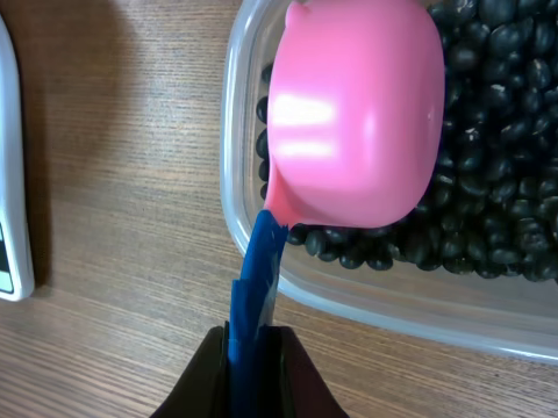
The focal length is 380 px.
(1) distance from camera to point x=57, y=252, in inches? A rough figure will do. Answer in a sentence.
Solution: From the viewpoint of this photo, point x=57, y=252 is 10 in away.
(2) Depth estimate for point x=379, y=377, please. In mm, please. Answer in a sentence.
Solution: Along the camera's viewing axis, point x=379, y=377 is 197 mm out.
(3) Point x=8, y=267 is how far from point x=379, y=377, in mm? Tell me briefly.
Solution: Straight-line distance, point x=379, y=377 to point x=8, y=267: 241 mm.
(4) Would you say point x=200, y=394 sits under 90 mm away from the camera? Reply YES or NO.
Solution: YES
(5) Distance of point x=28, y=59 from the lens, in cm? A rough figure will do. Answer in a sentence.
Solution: Point x=28, y=59 sits 23 cm from the camera.
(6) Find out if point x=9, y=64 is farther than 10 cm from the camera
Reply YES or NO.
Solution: YES
